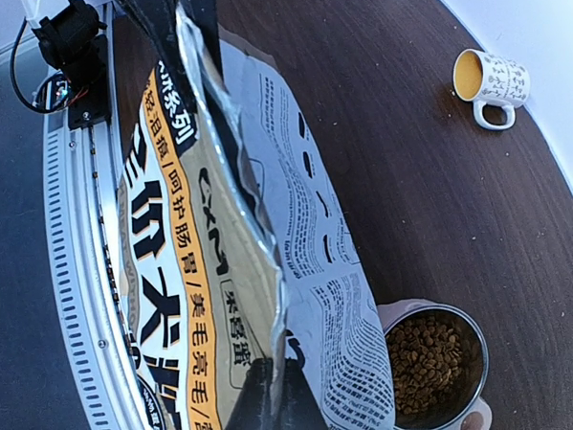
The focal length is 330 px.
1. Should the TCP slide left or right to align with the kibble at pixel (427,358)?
right
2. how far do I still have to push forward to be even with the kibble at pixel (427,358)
about 122 mm
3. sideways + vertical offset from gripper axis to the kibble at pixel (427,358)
right 152 mm and down 168 mm
